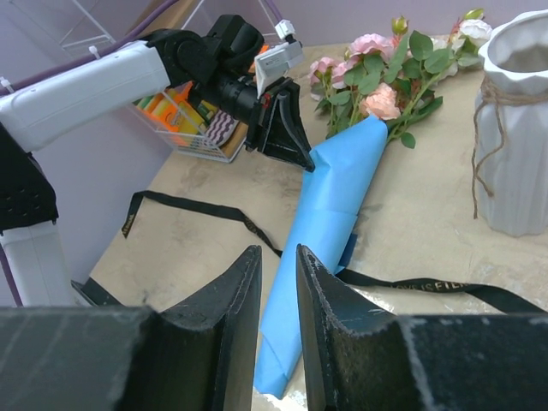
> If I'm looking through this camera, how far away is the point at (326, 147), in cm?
47.9 cm
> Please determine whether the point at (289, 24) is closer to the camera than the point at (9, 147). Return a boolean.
false
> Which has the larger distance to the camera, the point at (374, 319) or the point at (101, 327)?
the point at (374, 319)
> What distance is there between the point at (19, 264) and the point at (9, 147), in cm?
14.1 cm
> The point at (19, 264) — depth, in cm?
38.4 cm
